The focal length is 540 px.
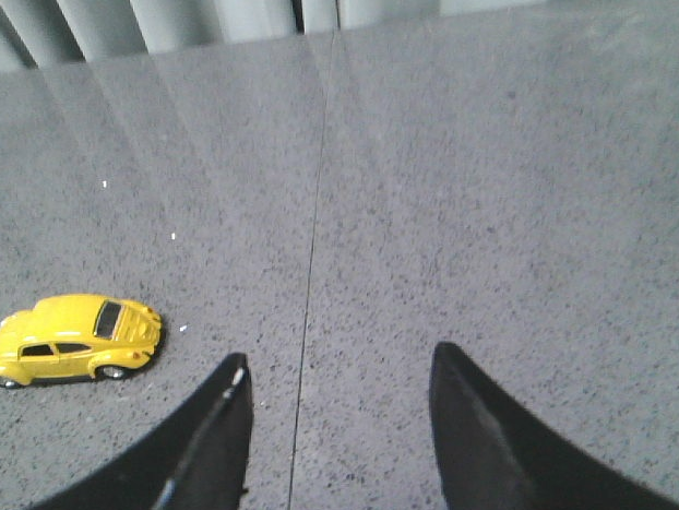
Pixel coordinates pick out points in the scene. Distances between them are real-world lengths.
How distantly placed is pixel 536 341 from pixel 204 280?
21.7 centimetres

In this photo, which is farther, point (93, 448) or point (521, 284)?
point (521, 284)

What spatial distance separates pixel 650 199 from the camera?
1.190ft

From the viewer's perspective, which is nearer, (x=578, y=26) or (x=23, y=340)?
(x=23, y=340)

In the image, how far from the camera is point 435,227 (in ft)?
1.227

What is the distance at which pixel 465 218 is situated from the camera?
1.232 feet

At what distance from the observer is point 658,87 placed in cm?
45.0

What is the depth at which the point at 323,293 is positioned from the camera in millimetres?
348

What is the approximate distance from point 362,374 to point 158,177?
27.2 cm

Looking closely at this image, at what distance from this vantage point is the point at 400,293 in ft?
1.110

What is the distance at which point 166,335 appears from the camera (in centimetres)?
34.5

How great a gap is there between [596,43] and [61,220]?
51.0 cm

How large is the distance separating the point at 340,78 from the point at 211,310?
0.302m

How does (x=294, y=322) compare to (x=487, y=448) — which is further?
(x=294, y=322)

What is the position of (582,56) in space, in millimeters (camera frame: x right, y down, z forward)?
(227, -185, 502)

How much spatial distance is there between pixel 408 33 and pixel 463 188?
27.6 centimetres

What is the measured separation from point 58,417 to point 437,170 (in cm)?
30.4

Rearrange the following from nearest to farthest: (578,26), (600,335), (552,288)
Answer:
(600,335), (552,288), (578,26)

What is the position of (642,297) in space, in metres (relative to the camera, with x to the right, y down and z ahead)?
(0.173, 0.024, 0.311)

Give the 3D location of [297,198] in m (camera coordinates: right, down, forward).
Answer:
(-0.033, -0.045, 0.419)

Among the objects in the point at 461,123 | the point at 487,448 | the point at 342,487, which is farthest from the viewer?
the point at 461,123

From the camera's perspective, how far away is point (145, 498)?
6.5 centimetres

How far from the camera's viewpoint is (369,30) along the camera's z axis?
2.013 ft
